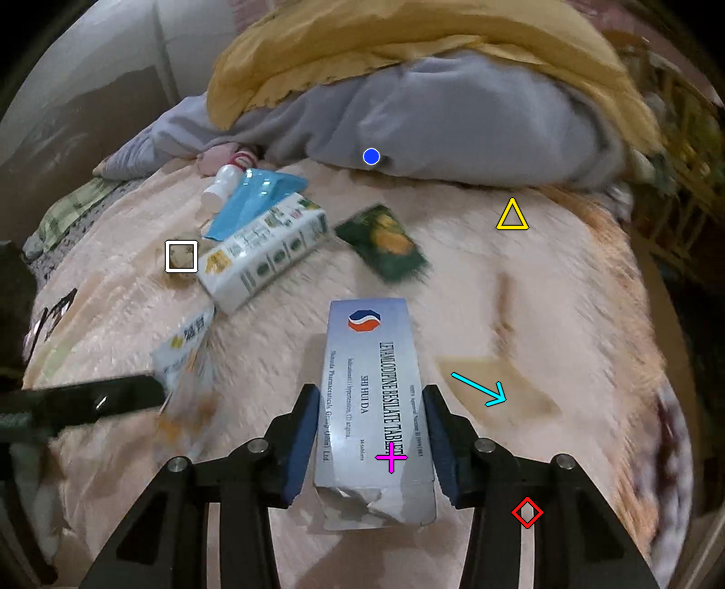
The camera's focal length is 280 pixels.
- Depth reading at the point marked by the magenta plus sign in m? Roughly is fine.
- Roughly 0.10 meters from the viewpoint.
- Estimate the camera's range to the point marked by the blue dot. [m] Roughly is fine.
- Close to 0.23 meters.
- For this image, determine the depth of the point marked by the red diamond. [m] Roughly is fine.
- Estimated at 0.09 meters.
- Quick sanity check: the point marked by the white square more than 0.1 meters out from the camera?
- yes
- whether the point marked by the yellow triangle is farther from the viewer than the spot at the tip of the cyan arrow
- yes
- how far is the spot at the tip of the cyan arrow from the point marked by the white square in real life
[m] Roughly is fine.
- ~0.30 meters
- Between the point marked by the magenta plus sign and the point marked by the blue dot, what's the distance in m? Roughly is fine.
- Straight line: 0.25 meters.
